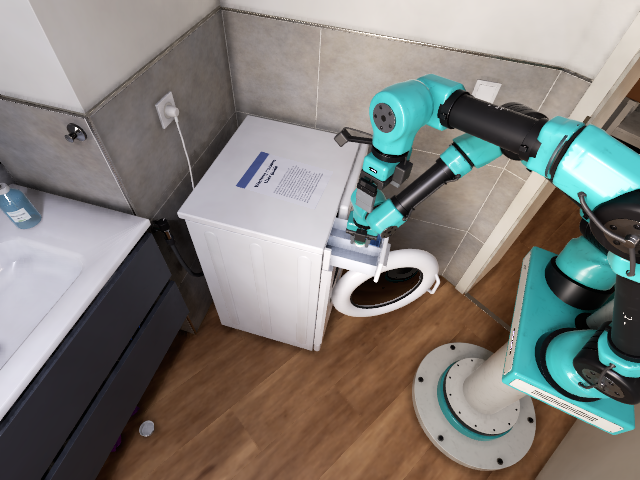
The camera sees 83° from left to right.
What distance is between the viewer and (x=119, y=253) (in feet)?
3.298

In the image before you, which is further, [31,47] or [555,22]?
[555,22]

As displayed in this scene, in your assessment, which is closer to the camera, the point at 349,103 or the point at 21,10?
the point at 21,10

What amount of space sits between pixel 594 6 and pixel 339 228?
983mm

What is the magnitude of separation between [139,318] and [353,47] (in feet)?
3.857

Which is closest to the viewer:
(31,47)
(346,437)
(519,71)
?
(31,47)

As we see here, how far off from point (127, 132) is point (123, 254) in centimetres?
33.6

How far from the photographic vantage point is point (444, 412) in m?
1.585

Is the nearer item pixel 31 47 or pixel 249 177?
pixel 31 47

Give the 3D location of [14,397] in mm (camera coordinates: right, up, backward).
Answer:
(-652, -336, -776)

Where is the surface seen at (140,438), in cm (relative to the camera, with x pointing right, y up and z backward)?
(-74.7, -82.6, -151.5)

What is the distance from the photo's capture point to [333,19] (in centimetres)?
124.1

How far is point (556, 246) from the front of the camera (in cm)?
230.1

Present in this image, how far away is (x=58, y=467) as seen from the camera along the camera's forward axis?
0.980m

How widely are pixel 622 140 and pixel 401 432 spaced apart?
258.7 centimetres

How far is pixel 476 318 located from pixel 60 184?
1927 millimetres

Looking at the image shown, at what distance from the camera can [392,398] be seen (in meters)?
1.672

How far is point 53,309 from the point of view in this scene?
2.927 ft

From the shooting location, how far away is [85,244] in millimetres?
1017

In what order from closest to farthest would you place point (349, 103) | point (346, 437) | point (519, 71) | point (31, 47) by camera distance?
point (31, 47)
point (519, 71)
point (349, 103)
point (346, 437)

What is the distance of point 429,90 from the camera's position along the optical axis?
1.969 feet

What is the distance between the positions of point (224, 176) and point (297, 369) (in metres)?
0.971

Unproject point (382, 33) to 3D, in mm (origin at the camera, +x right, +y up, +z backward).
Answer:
(212, 699, -1233)
